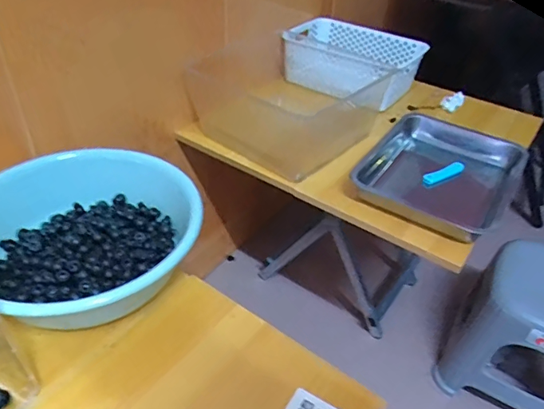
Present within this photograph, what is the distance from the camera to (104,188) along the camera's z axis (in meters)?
0.696

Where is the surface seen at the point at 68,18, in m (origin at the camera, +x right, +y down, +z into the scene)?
(-0.293, -0.268, 0.657)

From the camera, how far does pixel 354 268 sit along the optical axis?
1043mm

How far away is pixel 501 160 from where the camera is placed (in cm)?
80.9

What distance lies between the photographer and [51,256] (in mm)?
581

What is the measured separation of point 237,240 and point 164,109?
2.027 ft

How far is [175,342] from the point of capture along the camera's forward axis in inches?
21.44

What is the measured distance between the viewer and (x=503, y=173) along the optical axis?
0.840 m

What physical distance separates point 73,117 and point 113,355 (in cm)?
38.6

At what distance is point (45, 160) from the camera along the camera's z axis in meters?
0.615

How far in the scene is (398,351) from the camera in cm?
115.0

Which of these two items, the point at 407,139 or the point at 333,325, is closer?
the point at 407,139

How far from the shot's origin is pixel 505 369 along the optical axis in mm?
1042

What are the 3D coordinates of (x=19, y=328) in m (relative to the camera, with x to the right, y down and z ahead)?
(-0.301, 0.148, 0.543)

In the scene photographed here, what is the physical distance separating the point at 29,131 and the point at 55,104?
57 millimetres

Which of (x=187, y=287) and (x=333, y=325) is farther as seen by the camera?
(x=333, y=325)

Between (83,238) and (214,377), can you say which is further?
(83,238)

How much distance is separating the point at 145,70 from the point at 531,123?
0.825m

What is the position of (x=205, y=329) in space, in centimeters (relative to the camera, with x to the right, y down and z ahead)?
(-8.1, 15.3, 55.6)

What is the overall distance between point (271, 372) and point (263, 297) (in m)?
0.749

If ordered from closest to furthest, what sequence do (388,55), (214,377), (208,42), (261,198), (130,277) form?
(214,377) < (130,277) < (208,42) < (388,55) < (261,198)

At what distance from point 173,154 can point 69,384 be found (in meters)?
0.522

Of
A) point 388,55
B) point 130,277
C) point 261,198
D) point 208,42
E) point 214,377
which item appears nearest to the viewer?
point 214,377
